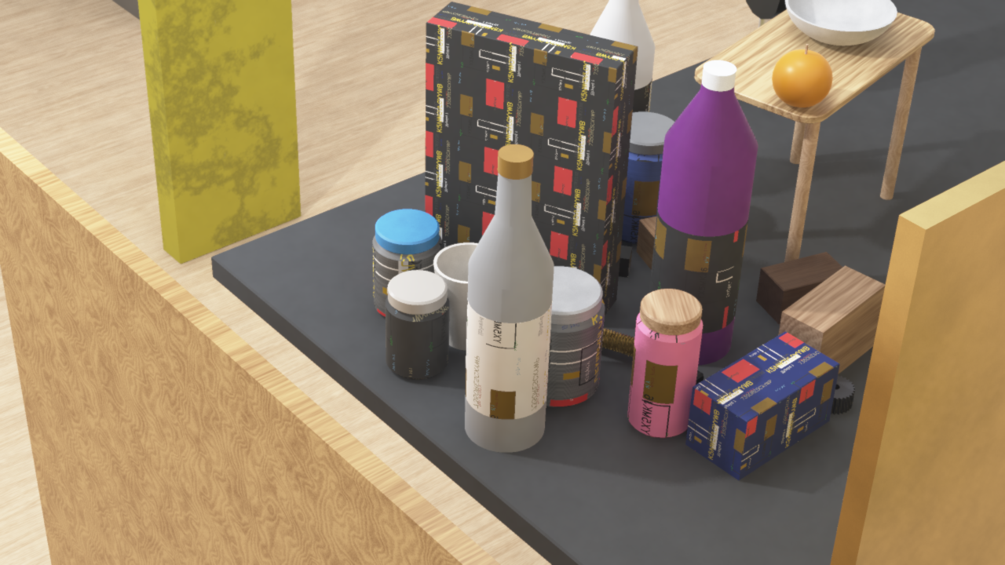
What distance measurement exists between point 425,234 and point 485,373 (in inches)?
8.52

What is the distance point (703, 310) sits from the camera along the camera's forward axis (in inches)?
64.99

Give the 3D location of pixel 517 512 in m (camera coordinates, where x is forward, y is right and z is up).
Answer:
(1.509, 0.014, -0.205)

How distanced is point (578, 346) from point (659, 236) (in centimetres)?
14.2

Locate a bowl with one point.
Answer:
[842,20]

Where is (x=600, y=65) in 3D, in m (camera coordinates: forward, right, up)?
(1.572, 0.091, 0.202)

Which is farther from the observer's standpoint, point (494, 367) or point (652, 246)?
point (652, 246)

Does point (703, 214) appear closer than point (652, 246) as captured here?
Yes

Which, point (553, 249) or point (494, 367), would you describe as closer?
point (494, 367)

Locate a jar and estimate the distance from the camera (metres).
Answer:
(664,362), 1.538 metres

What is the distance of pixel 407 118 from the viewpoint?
356.9 centimetres

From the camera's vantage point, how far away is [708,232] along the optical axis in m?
1.60

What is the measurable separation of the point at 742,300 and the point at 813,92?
246 mm

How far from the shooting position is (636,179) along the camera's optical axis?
1.81 metres

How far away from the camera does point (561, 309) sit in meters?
1.57

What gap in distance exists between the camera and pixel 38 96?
3.60m

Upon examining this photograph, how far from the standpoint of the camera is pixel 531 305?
148.1cm

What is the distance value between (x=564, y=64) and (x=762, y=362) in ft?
1.10

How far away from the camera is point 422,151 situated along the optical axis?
11.351 ft
